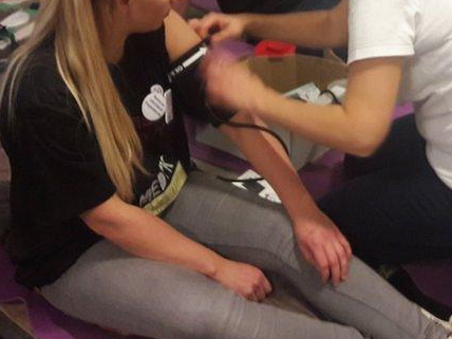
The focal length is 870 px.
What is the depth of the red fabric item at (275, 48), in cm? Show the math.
Edges: (253, 49), (296, 49)
Physical size ≈ 9.2 cm
Size in the image = 296 - 253 = 43 px
Distance from the camera = focal length × physical size / size in the image = 870 × 9.2 / 43 = 186.1 cm
